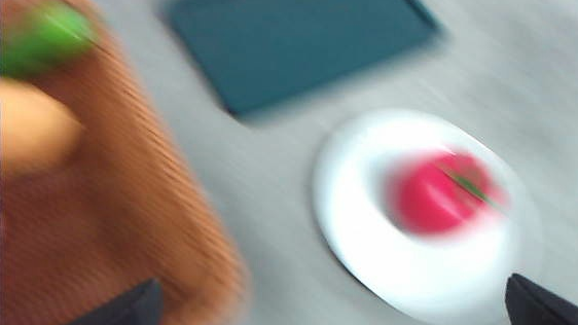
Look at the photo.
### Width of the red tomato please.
roughly 2in

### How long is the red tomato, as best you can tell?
roughly 3in

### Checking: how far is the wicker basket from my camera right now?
roughly 13in

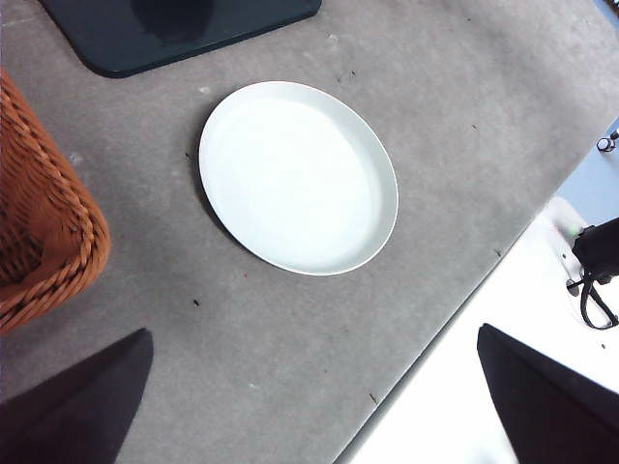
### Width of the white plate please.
roughly 7in

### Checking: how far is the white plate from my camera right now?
roughly 16in

